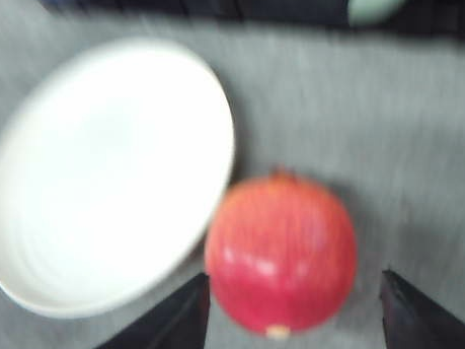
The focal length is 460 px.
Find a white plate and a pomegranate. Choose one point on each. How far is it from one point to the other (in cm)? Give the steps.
White plate: pixel (101, 172), depth ≈ 34.2 cm
Pomegranate: pixel (280, 255), depth ≈ 20.1 cm
Gap across the image ≈ 14.2 cm
Depth gap = 34.2 − 20.1 = 14.1 cm
Total distance = √(gap across the image² + depth gap²) = √(14.2² + 14.1²) = 20.0 cm
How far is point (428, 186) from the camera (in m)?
0.263
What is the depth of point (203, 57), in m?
0.357
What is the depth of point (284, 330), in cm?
20.7
